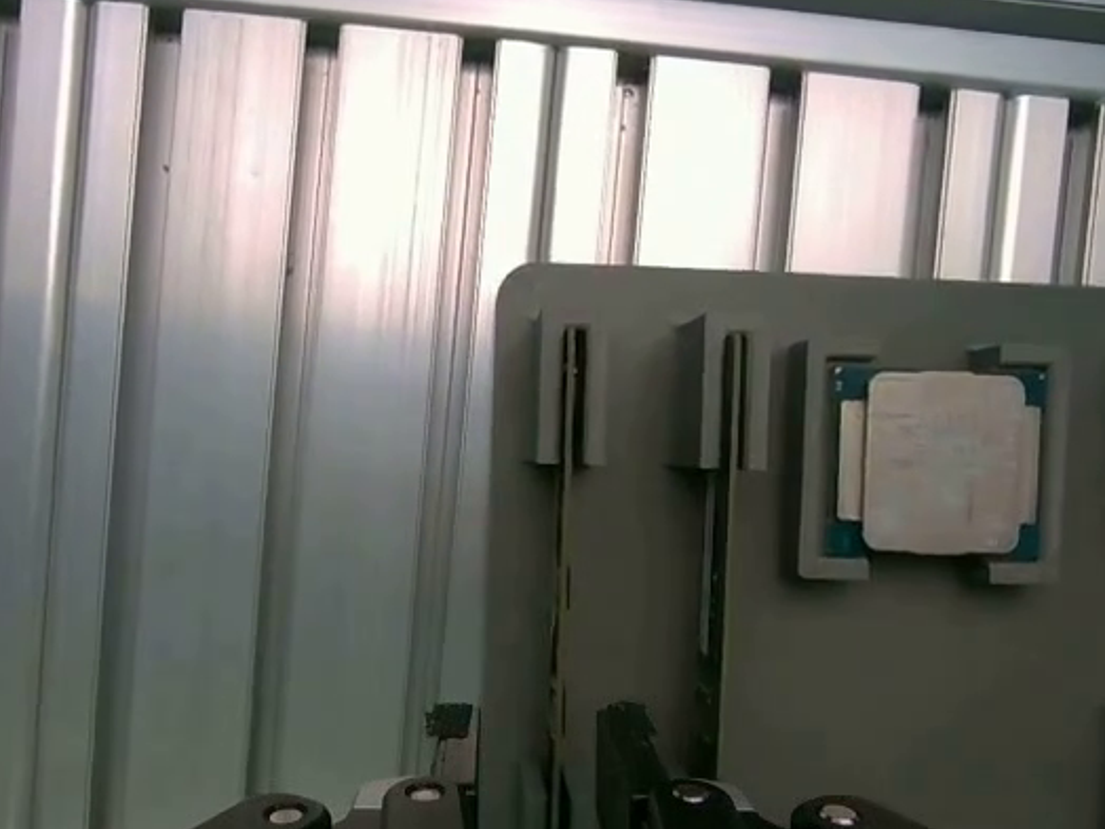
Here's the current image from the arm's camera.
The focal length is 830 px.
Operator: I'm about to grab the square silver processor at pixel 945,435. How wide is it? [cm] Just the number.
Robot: 4.2
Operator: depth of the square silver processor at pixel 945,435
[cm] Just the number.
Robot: 19.5
